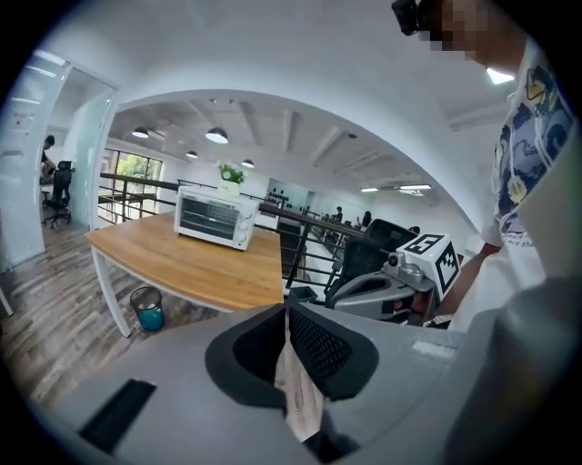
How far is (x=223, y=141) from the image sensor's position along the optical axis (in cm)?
277.2

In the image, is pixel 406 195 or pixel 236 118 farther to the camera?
pixel 406 195

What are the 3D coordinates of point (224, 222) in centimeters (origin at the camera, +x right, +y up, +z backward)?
(-35.5, 5.1, -68.9)

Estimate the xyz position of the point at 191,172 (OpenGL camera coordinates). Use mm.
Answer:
(-4772, 2910, -5443)

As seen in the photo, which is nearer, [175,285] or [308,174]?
[175,285]

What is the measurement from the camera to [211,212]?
2.178ft

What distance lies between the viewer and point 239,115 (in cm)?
334.1

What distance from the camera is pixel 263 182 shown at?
6031mm

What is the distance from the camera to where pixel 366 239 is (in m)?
0.83

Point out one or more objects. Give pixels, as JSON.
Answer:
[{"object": "teal waste bin", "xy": [147, 310]}]

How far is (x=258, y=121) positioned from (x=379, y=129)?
3.89 m

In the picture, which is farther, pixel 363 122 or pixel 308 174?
pixel 308 174

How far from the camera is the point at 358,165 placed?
15.106ft

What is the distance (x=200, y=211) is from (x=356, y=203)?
22.414 feet

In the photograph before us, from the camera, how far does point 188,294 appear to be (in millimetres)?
356

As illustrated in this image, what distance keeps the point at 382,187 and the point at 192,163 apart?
344.61 inches

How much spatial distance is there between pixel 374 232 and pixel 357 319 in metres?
0.91

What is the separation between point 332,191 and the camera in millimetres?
6091
